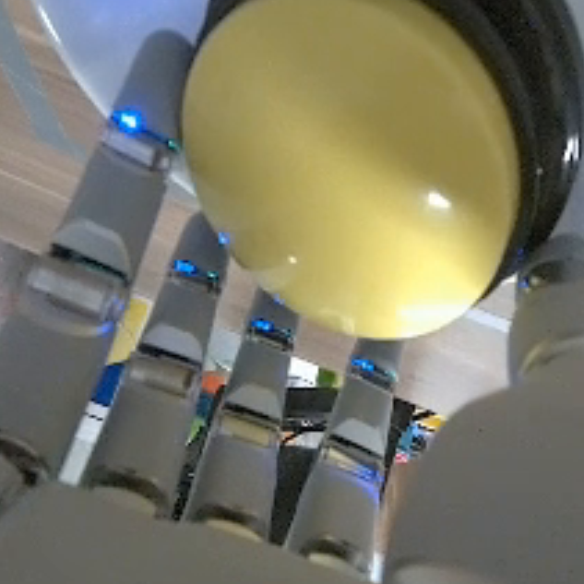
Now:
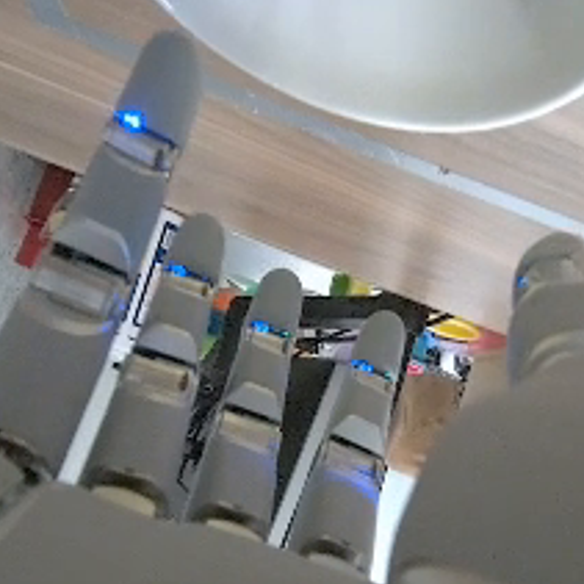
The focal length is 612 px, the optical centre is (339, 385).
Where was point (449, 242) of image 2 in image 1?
[432, 349]
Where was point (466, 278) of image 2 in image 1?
[449, 382]
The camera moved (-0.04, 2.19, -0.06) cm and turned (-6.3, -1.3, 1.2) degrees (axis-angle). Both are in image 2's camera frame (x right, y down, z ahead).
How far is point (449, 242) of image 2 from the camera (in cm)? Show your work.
Same point in image 1: (432, 349)
Lens distortion: small, but non-square pixels can throw off triangulation
Estimated depth ≈ 45.2 cm
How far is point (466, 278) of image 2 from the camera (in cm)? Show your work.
Same point in image 1: (449, 382)
Lens distortion: small, but non-square pixels can throw off triangulation
Estimated depth ≈ 50.8 cm
